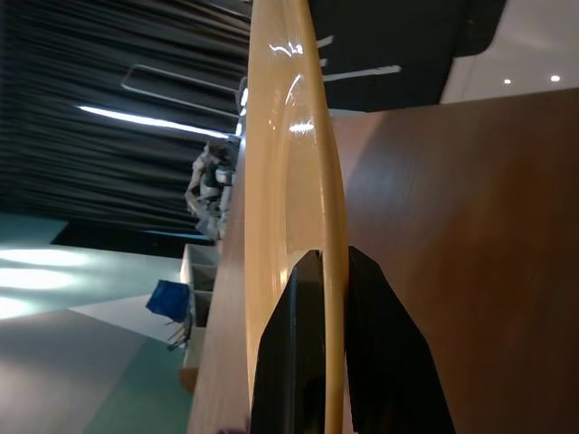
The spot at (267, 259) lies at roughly 8.5 inches from the camera.
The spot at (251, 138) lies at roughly 8.8 inches from the camera.
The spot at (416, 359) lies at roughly 2.6 inches from the camera.
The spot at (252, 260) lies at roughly 9.1 inches from the camera.
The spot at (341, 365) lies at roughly 2.8 inches from the camera.
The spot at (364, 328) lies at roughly 2.7 inches from the camera.
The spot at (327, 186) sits 3.2 inches from the camera.
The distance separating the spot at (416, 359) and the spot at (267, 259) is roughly 6.0 inches.
